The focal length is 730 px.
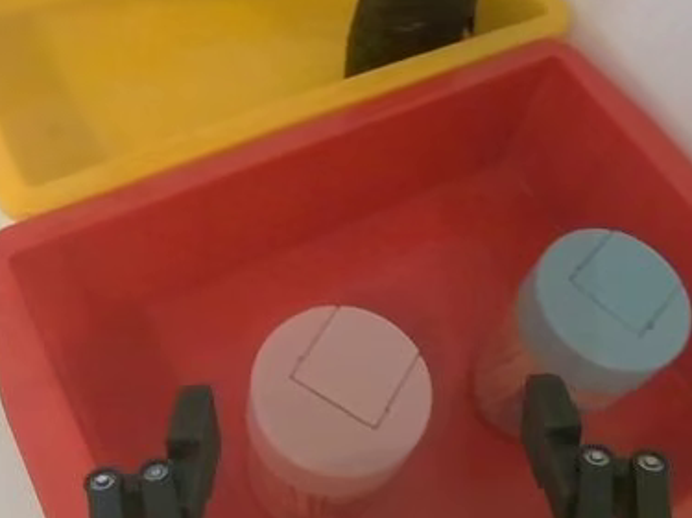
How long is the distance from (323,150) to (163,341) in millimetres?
95

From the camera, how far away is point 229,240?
0.272 meters

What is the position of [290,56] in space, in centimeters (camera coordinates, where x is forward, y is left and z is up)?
(36.2, 2.8, 10.1)

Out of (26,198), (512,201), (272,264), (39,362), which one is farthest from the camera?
(512,201)

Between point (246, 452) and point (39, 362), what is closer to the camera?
point (39, 362)

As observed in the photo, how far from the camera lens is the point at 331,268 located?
30.1 cm

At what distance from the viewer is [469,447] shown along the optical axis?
0.271m

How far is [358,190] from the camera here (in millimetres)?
293

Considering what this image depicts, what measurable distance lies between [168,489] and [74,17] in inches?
11.20

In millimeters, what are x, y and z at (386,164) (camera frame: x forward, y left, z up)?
(289, -16, 37)

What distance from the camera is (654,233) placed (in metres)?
0.278

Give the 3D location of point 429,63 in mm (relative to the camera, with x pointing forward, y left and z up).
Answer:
(276, -31, 74)

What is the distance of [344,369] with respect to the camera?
194 mm

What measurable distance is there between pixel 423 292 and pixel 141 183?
4.92 inches

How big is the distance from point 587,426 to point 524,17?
0.171 meters

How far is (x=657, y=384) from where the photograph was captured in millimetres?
288

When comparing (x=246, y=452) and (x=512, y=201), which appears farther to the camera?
(x=512, y=201)

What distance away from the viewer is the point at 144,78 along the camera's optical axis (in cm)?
34.4

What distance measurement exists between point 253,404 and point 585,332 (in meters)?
0.098

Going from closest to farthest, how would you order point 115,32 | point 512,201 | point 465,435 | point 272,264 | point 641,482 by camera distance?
point 641,482, point 465,435, point 272,264, point 512,201, point 115,32

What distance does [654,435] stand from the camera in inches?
11.00

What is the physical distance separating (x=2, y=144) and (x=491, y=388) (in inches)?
7.30

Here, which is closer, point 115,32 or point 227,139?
point 227,139
